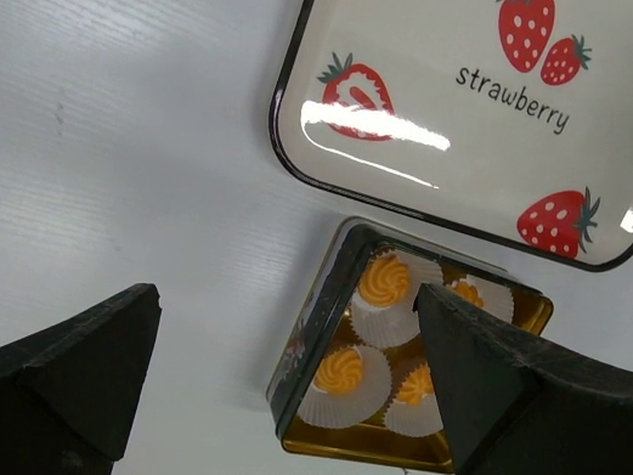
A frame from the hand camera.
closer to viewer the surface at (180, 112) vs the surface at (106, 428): the surface at (106, 428)
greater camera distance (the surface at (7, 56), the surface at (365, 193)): the surface at (365, 193)
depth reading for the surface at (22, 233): 28.7 cm
